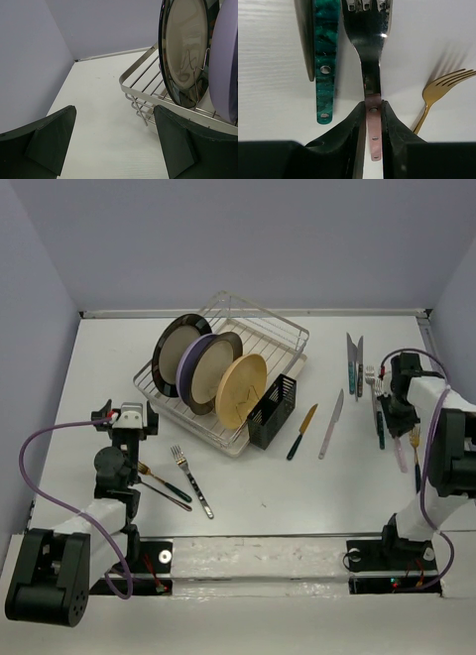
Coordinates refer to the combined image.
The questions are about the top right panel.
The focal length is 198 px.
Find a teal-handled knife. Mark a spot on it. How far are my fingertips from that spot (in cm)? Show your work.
Where the fingertips would meet: pixel (374, 104), depth ≈ 14.9 cm
Teal-handled knife: pixel (325, 57), depth ≈ 11.1 cm
Ahead = object depth − fingertip depth = 11.1 − 14.9 = -3.8 cm
Right of the fingertips ≈ -2.6 cm
Down from the fingertips ≈ -3.1 cm
Distance = √(ahead² + right² + down²) = √((-3.8)² + (-2.6)² + (-3.1)²) = 5.6 cm
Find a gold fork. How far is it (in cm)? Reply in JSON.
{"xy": [445, 86], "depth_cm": 16.4}
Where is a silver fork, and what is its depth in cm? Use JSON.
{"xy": [369, 42], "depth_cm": 10.7}
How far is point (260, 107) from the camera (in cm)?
14.1
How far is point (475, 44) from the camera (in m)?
0.143
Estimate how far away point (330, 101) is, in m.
0.139
